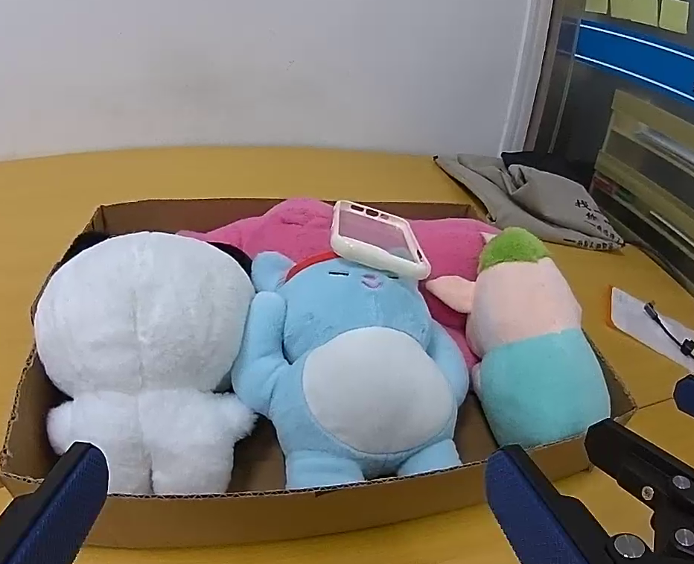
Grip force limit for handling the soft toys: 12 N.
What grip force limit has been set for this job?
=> 12 N
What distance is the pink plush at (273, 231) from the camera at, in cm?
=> 39.8
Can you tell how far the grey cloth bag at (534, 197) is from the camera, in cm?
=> 76.4
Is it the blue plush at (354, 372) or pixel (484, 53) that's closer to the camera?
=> blue plush at (354, 372)
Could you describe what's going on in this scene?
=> Several soft plush toys are lying together in a shallow open container on a yellowish tabletop, with a phone case on one of them. A crumpled grey cloth item and some drawers are in the background to the right. Dark gripper fingers reach in from the bottom of the view.
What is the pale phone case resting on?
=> It is resting on the head of the light blue plush toy.
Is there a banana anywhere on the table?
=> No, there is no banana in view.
